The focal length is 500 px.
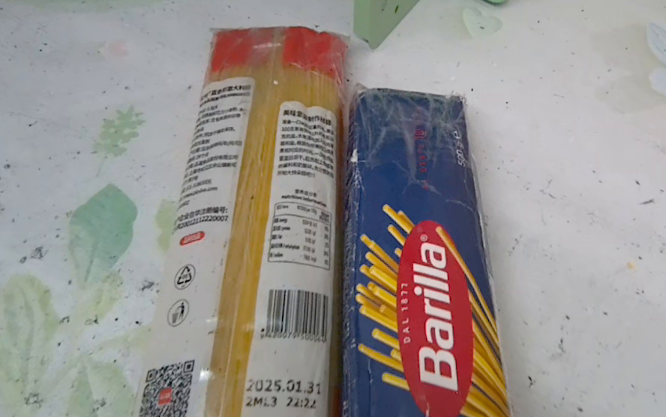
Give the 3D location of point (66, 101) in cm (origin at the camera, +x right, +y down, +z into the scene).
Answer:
(-15.1, -6.1, 33.4)

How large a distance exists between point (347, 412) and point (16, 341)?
0.504 feet

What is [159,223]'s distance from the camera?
0.293 metres

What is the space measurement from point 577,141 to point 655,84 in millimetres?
100

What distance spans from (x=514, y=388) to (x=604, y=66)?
0.250 metres

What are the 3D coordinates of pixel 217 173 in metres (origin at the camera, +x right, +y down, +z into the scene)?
(-0.054, -0.017, 0.271)

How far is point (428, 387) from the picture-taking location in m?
0.203

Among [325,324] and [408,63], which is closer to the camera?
[325,324]

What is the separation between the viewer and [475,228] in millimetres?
245

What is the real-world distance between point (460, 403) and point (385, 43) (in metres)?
0.248

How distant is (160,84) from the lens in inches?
13.49

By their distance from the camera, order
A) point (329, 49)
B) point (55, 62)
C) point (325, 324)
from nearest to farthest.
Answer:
point (325, 324)
point (329, 49)
point (55, 62)

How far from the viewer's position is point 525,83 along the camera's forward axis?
13.62 inches

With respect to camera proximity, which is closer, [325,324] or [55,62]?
[325,324]

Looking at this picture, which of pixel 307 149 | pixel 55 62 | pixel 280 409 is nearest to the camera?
pixel 280 409

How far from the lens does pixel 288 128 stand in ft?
0.918

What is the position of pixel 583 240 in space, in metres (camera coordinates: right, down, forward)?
(0.151, 0.019, 0.281)

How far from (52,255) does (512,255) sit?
236 mm

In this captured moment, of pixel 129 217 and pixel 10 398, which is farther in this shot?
pixel 129 217

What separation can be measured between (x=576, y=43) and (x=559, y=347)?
0.786ft

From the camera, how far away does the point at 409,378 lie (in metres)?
0.207

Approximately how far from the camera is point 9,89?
33.9 centimetres

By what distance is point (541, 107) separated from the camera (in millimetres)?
335
